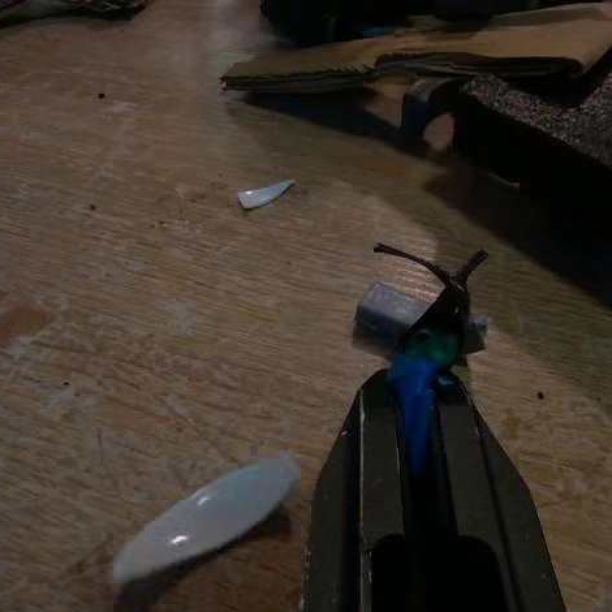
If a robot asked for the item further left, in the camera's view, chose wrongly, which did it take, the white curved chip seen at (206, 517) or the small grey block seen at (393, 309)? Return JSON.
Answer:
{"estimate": "the small grey block"}
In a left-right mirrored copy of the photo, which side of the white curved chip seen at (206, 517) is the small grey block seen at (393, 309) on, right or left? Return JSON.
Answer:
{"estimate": "left"}
